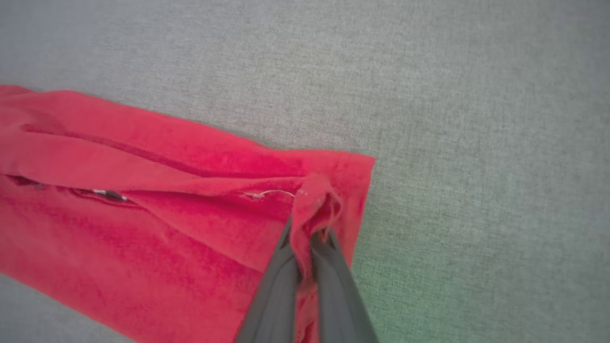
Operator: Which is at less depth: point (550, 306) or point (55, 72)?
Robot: point (550, 306)
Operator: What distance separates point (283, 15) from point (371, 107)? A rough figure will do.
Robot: 103 millimetres
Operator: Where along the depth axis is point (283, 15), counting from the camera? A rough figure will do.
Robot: 179 millimetres
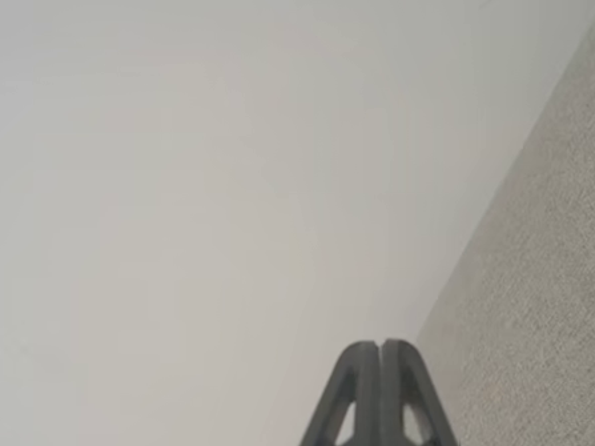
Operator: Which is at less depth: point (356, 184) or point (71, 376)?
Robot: point (356, 184)
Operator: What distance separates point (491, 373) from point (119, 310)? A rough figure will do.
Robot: 431 millimetres
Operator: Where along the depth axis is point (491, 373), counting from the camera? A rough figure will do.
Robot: 320 millimetres
